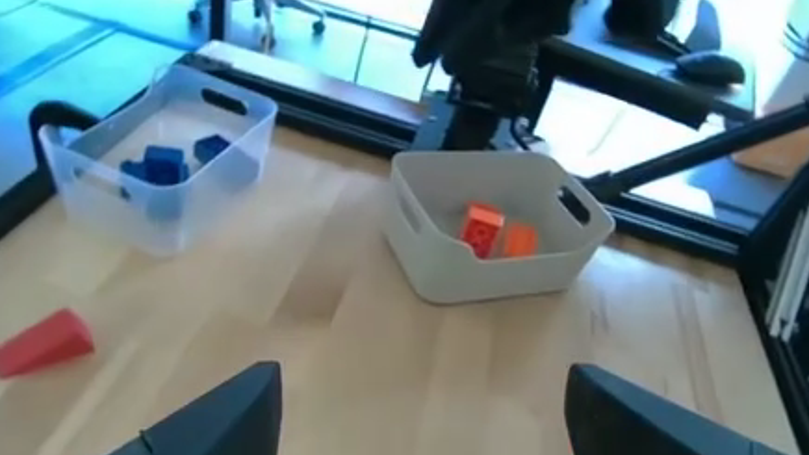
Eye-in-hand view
the red block located at [52, 342] depth along approach from the gripper tips (cm): 30.6
lateral move to align with the red block located at [52, 342] (cm; positive means right): -24.3
